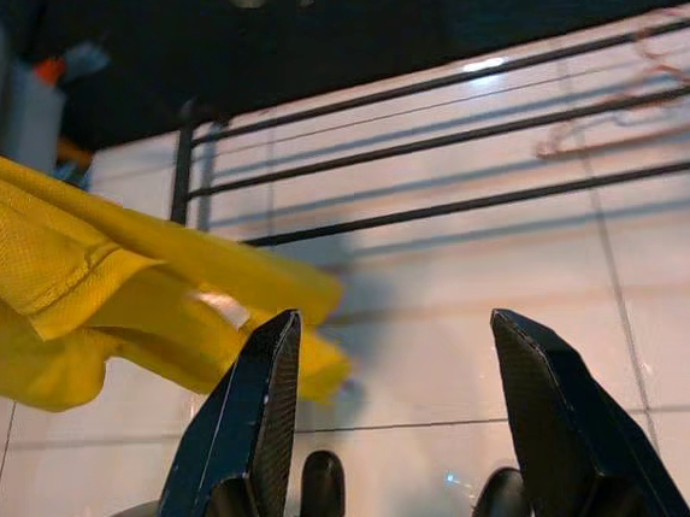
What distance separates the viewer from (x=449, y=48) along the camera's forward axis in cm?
89.8

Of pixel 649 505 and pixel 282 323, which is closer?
pixel 649 505

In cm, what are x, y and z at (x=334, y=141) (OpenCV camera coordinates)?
(-2.0, -21.8, 91.1)

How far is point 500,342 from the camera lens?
0.110 metres

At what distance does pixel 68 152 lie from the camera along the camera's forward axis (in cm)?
104.2

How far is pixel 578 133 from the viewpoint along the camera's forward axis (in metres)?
0.769

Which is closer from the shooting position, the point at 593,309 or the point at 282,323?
the point at 282,323

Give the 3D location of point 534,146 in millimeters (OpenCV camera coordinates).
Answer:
(308, -183, 789)

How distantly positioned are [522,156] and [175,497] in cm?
81.4

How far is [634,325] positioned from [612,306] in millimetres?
37

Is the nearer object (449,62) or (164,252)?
(164,252)

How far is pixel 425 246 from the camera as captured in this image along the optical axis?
0.797 meters

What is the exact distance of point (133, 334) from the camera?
1.162 feet

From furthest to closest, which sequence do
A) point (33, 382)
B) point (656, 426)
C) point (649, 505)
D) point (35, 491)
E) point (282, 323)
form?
point (35, 491), point (656, 426), point (33, 382), point (282, 323), point (649, 505)

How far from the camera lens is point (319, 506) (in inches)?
27.01

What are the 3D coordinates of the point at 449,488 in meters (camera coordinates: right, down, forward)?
(0.145, 0.318, 0.669)

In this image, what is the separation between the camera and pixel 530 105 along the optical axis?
0.816m

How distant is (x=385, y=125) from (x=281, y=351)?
846 mm

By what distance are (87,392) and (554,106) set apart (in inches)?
30.74

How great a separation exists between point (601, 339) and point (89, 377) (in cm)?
62.9

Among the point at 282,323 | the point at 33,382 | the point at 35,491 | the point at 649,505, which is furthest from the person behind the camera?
the point at 35,491

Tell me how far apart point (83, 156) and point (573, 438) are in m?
1.206

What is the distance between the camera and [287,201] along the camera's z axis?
2.968 ft
